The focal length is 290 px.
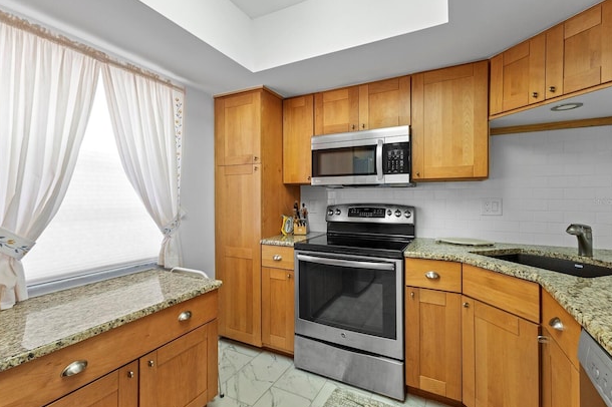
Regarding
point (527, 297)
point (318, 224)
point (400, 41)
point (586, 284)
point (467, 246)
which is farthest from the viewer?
point (318, 224)

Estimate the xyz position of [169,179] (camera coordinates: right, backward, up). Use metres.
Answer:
(-1.01, -2.11, 0.17)

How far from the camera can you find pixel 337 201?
264 cm

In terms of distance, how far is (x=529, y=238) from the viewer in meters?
1.98

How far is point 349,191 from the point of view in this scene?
8.49ft

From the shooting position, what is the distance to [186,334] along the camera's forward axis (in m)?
1.53

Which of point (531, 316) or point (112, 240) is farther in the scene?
point (112, 240)

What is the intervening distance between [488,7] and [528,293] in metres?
1.37

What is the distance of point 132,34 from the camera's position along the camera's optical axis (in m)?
1.58

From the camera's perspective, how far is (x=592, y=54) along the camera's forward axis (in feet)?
4.36

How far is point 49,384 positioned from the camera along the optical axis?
1.01m

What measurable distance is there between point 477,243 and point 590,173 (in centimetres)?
80

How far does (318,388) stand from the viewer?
1.93 meters

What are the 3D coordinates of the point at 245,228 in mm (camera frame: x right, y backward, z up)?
(-509, -2414, -206)

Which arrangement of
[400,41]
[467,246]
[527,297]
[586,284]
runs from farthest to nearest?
[467,246] → [400,41] → [527,297] → [586,284]

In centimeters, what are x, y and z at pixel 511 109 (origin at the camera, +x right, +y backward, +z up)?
(125, -171, 57)

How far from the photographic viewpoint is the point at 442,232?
2.26m

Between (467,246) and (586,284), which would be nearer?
(586,284)

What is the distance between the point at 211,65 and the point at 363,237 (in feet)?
5.74

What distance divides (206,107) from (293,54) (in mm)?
1018

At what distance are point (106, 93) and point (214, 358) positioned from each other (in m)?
1.73

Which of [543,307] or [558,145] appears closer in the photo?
[543,307]

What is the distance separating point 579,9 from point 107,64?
8.38 ft
